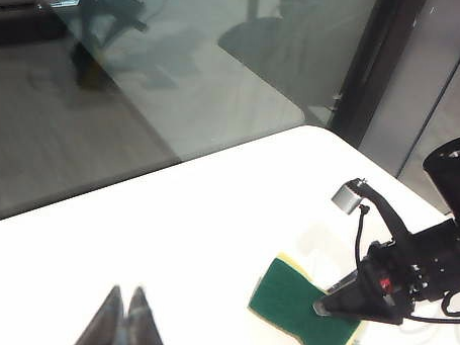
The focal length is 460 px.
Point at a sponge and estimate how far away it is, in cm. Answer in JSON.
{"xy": [299, 307], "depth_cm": 51.7}
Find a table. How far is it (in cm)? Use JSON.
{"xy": [93, 242], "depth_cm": 57.7}
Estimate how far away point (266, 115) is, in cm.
80.6
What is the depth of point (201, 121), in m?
0.72
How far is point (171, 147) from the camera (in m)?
0.71
